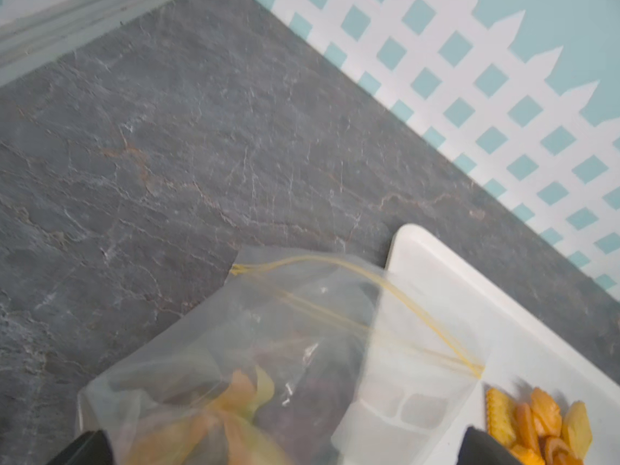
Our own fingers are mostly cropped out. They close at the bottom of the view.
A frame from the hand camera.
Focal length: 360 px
from the fingertips, is the yellow zip strip seen at column 238, row 268 under 32 cm away
Yes.
How far does the hand have to reach forward to get level with the ziploc bag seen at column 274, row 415?
8.6 cm.
Work out how far left or right the ziploc bag is from the claw.
Left 0.4 cm.
